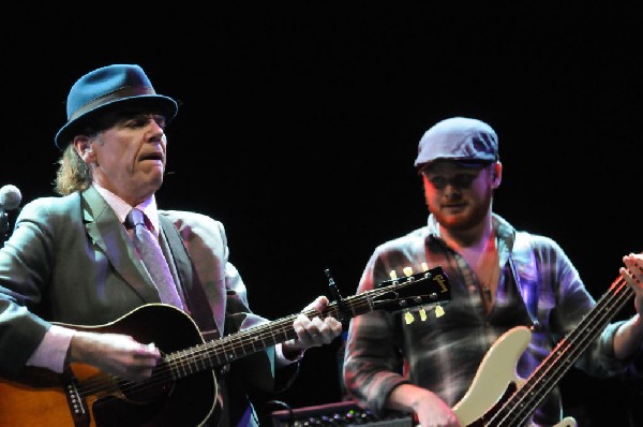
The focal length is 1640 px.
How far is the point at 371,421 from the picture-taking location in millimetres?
7293

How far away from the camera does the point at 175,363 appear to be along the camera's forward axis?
5.99m

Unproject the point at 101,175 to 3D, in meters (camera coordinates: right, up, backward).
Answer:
(-0.91, 0.16, -6.80)

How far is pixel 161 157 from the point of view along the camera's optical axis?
6.70 meters

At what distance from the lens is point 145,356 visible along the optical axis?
228 inches

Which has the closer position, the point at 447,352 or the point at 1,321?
the point at 1,321

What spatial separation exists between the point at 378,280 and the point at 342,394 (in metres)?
1.56

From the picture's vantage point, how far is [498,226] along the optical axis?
24.3ft

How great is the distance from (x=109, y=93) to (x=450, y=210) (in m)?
1.59

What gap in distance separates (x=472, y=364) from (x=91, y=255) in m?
1.68

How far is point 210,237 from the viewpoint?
6.93 metres

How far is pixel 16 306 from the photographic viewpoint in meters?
5.84

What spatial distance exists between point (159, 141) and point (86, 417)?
4.46 ft

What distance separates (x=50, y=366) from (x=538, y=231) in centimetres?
550

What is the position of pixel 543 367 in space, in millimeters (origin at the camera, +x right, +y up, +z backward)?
(900, -622, -6648)

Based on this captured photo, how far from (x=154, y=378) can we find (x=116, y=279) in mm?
454

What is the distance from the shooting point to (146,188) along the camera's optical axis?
6609 mm

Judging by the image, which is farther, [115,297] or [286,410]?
[286,410]

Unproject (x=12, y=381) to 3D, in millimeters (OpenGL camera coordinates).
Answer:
(-1099, -596, -5844)

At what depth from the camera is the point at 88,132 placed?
6816mm
